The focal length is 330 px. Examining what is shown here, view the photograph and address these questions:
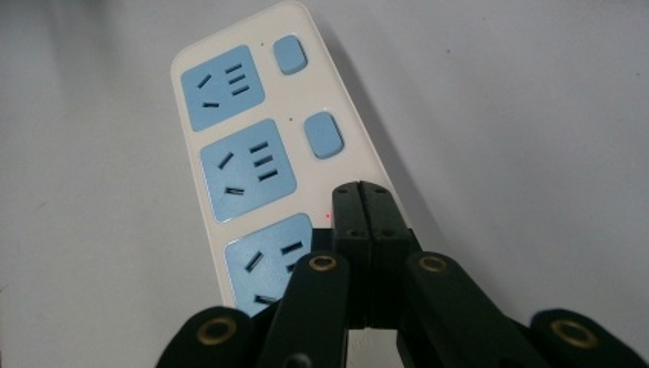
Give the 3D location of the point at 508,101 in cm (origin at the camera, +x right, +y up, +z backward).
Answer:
(8.1, 3.6, -14.6)

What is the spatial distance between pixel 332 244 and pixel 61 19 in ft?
0.916

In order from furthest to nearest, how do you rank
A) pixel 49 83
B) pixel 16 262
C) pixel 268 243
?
pixel 49 83 > pixel 16 262 > pixel 268 243

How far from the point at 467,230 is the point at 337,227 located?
0.078m

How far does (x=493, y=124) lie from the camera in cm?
14.4

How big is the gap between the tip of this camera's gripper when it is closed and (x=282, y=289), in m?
0.037

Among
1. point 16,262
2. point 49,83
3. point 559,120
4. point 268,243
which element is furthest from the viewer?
point 49,83

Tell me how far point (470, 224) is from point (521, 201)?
0.071 feet

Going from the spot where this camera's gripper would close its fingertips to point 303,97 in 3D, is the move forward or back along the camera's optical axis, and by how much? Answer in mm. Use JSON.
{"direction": "forward", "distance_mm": 21}

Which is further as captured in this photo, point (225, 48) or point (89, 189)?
point (89, 189)

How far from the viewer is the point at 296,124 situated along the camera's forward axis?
5.15 inches

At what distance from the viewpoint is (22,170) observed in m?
0.196

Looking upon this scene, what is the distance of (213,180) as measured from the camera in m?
0.131

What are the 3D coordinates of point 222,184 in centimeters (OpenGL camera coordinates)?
(-3.9, 0.0, -12.9)

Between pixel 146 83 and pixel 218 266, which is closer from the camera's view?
pixel 218 266

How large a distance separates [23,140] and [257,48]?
169 millimetres

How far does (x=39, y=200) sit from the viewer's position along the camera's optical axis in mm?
186

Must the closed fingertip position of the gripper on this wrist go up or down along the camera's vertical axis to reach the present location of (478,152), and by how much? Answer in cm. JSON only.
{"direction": "up", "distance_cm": 2.0}

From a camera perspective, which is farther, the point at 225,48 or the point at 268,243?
the point at 225,48

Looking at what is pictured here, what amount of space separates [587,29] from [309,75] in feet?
0.416

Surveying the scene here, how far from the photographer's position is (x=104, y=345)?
0.150 meters

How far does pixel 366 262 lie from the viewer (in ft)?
0.241

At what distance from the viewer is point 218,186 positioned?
129 millimetres

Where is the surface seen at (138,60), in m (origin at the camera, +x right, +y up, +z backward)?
(-0.115, 0.076, -0.205)

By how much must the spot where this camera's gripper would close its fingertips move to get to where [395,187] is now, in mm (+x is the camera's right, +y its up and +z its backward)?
(22, 5, -32)

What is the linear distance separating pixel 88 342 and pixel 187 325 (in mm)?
139

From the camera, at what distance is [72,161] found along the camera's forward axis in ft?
0.623
